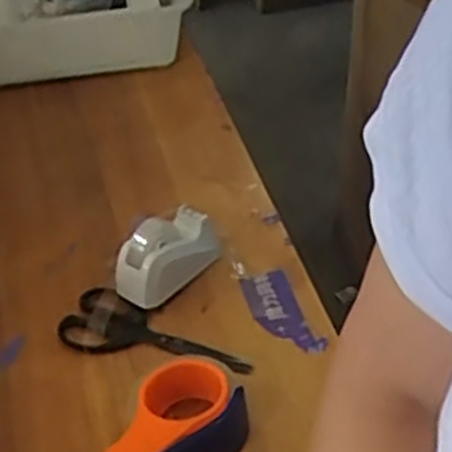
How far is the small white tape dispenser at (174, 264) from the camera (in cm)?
82.1
